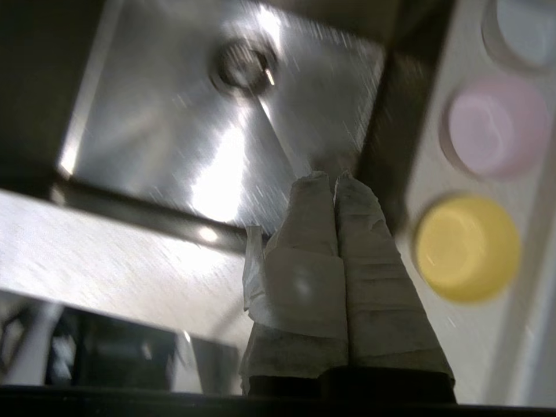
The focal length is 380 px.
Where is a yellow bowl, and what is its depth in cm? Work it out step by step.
Location: (467, 248)
Opposite edges: (467, 195), (467, 303)
Size in the image = 303 - 195 = 108 px
Real size ≈ 12.8 cm
Distance = focal length * real size / size in the image = 380 * 12.8 / 108 = 45.0 cm
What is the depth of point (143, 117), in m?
0.627
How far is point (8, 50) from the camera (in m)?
0.446
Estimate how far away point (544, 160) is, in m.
0.444
